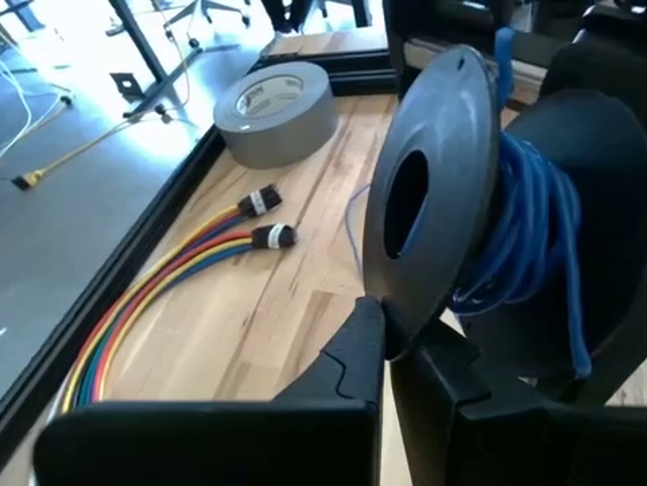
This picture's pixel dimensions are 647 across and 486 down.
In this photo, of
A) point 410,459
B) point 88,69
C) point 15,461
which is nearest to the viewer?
point 410,459

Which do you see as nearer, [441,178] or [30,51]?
[441,178]

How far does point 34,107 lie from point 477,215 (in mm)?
3831

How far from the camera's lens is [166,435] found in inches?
1.36

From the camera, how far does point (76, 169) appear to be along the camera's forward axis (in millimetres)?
2370

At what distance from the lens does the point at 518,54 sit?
0.447 feet

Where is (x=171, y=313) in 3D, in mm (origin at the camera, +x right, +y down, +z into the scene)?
(-132, 62, 382)

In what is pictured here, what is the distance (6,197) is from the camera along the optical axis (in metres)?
2.350

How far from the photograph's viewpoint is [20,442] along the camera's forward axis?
33.4cm

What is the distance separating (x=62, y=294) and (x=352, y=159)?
1.622 metres

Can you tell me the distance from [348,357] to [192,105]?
8.982ft

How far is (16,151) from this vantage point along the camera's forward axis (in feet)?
8.904

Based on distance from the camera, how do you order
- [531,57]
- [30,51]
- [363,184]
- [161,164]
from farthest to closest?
[30,51]
[161,164]
[363,184]
[531,57]

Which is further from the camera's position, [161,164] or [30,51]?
[30,51]

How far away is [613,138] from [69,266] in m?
2.027

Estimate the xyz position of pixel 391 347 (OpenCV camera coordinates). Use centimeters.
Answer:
(1.4, 2.1, 8.8)

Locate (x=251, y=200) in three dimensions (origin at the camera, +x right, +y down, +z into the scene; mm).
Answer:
(-70, -41, 428)

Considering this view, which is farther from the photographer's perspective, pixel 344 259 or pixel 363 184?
pixel 363 184

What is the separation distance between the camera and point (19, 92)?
3396 mm

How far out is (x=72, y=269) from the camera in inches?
70.12

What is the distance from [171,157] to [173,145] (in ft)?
0.398

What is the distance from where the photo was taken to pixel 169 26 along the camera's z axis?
3.172 m

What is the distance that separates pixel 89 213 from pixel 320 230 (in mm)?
1950
